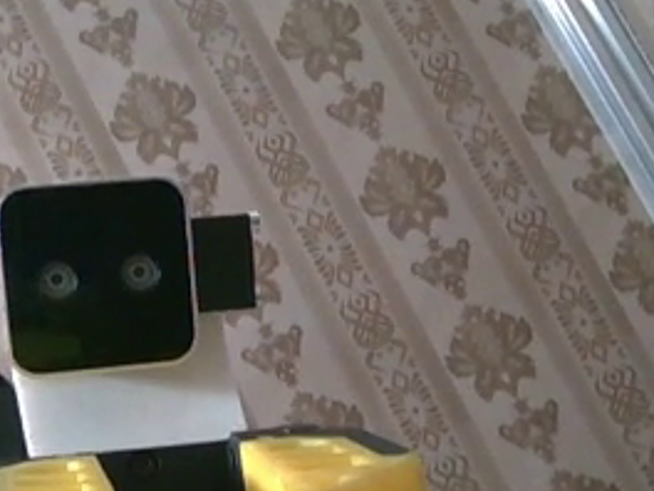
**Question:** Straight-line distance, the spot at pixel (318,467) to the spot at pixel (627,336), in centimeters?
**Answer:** Approximately 63 centimeters

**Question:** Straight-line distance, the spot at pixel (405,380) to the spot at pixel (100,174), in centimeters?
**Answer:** Approximately 27 centimeters

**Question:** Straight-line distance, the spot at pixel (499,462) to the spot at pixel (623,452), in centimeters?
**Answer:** Approximately 9 centimeters

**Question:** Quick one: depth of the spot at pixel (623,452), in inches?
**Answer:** Approximately 29 inches

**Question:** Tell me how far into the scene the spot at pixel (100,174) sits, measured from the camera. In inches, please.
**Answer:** Approximately 28 inches

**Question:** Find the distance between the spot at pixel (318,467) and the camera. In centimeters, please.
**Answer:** Approximately 15 centimeters

